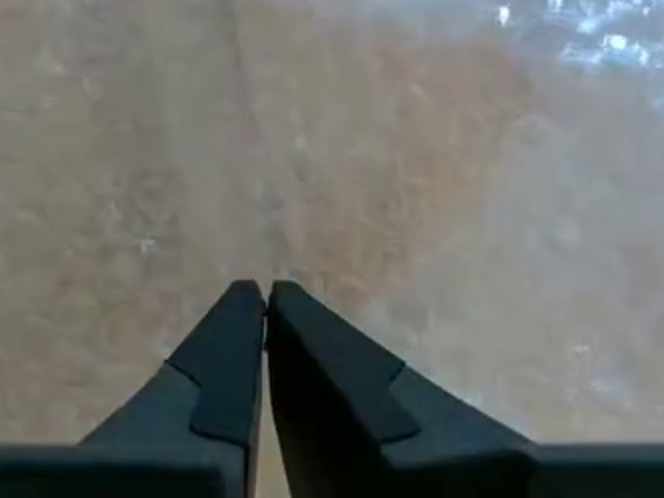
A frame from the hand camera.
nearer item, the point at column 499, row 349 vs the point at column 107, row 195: The point at column 107, row 195
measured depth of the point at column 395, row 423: 6.5 centimeters
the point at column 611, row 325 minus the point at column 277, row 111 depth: 2.5 centimeters
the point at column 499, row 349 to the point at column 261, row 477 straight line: 5.7 centimeters
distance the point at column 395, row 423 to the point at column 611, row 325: 10.5 centimeters
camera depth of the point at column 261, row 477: 13.1 centimeters
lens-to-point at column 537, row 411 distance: 15.1 centimeters
